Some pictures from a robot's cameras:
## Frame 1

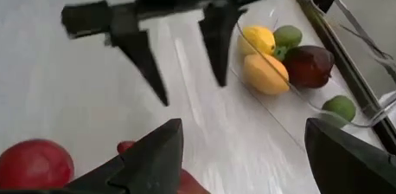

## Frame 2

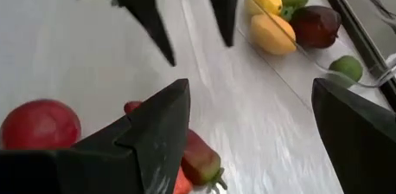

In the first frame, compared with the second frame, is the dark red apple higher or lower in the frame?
lower
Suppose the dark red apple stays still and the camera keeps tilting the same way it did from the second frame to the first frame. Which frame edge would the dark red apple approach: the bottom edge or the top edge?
the bottom edge
